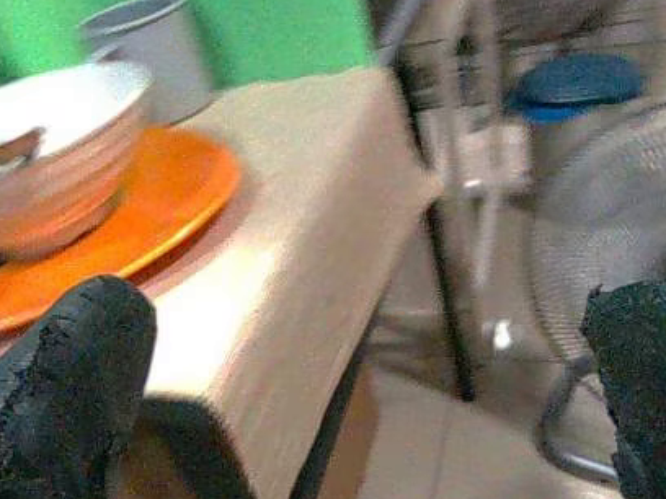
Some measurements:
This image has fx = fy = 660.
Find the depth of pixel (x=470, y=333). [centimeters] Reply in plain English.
Looks like 97.3 cm.

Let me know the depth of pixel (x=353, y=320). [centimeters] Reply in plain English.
Close to 39.8 cm.

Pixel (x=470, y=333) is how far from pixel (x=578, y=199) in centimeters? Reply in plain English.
That's roughly 28.0 cm.

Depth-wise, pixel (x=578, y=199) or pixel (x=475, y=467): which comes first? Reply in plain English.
Pixel (x=578, y=199), it seems.

